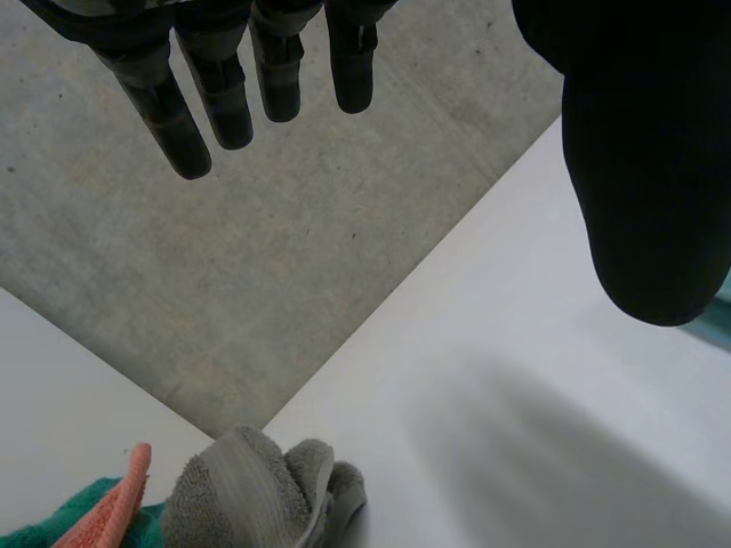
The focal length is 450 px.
Input: Need depth of the spot at (480, 131) from the camera. Answer in m. Leave out the unit.
Output: 0.650
Input: The spot at (507, 101) vs the spot at (62, 478): is the first one farther from the camera?
Output: yes
Input: The spot at (422, 435) further away than the spot at (321, 313)?
Output: no
Input: How far is the spot at (419, 396) from me, looking through this camera (m)? Leave out the unit.
Output: 0.406
Input: What distance separates the spot at (441, 169) from the camera (m)? Leave out the unit.
Output: 0.649
Input: how far is it the spot at (62, 478) to the spot at (507, 101)
Answer in m. Leave out the unit.
Output: 0.699
